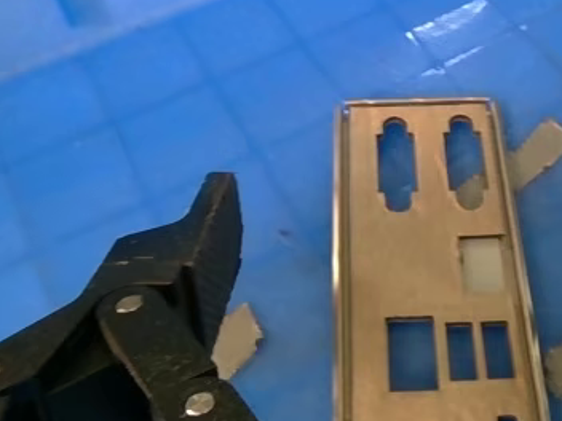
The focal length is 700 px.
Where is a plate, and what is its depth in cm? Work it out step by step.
Position in the image: (433, 246)
Edges: (332, 297), (529, 289)
Span in the image = √((529 - 332)² + (297 - 289)²) = 197 px
Actual span ≈ 6.2 cm
Depth = focal length · actual span / span in the image = 700 · 6.2 / 197 = 22.0 cm
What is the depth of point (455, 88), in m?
0.28
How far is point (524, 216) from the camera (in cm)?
24.2
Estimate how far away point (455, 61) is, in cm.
28.6
